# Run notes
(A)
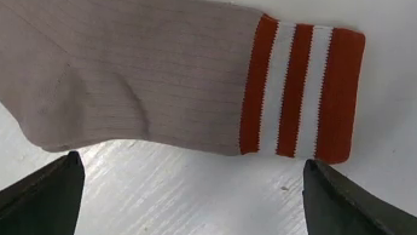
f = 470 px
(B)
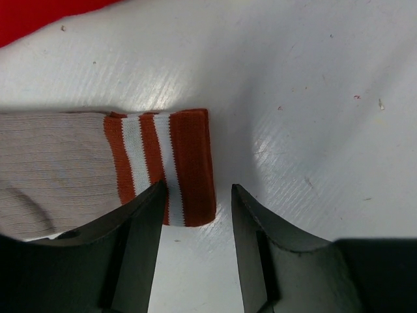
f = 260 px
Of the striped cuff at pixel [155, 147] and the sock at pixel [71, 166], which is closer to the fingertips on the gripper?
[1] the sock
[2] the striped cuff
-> 2
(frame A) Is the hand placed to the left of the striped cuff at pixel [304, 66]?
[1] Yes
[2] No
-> 1
